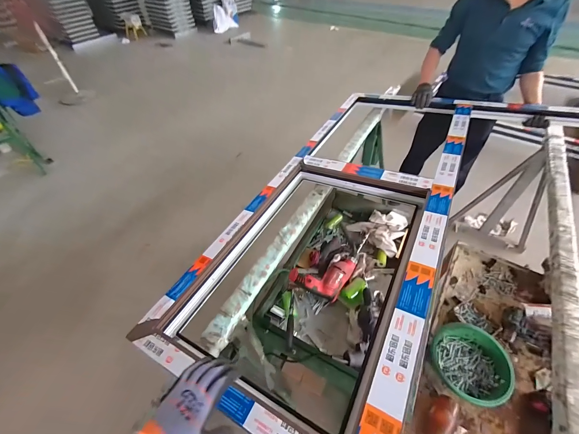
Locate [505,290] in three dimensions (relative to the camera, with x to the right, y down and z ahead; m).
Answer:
(0.866, 0.293, 1.056)

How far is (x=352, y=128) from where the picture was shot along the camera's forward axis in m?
1.629

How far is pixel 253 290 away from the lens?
827 millimetres

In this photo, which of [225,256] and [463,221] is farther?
[463,221]

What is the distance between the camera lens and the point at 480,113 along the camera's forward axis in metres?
1.365

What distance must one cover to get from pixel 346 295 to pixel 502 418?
569mm

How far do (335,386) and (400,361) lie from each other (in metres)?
0.776

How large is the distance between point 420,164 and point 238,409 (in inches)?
80.88

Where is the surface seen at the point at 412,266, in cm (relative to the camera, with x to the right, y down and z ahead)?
(33.1, 13.2, 71.1)

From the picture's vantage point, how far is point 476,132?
157.4 cm

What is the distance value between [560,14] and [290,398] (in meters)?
2.114

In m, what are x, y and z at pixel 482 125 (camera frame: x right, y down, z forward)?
(1.128, -0.536, 1.545)

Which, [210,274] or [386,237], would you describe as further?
[386,237]

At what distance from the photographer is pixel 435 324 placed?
940 millimetres

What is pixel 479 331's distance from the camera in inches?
35.63

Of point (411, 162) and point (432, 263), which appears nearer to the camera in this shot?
point (432, 263)

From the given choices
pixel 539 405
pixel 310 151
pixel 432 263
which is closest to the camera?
pixel 432 263

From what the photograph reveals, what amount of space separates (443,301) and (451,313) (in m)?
0.052

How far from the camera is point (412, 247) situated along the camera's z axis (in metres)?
0.759

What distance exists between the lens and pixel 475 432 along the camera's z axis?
2.548ft

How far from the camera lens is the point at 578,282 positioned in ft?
2.690

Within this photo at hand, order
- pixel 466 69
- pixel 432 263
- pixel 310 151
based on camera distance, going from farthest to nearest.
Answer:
pixel 466 69
pixel 310 151
pixel 432 263

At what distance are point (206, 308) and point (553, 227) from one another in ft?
4.210
